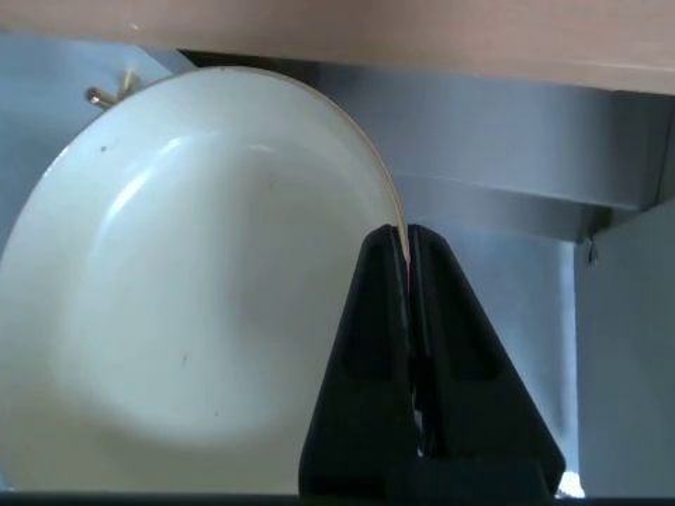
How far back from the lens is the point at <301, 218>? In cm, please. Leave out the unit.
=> 16.0
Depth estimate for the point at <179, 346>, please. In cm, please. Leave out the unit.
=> 16.8
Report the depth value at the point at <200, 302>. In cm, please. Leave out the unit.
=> 16.9
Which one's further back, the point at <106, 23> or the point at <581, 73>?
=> point at <106, 23>
